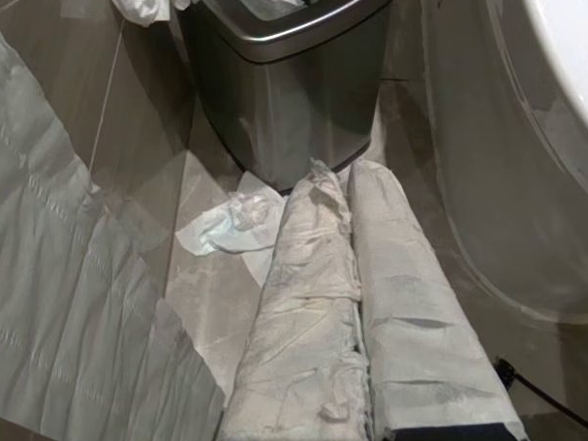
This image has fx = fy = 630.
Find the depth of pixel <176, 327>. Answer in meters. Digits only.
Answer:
0.417
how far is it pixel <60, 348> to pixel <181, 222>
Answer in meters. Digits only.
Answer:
0.555
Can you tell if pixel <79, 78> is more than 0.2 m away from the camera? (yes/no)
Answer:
yes
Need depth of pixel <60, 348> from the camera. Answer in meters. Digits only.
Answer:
0.243
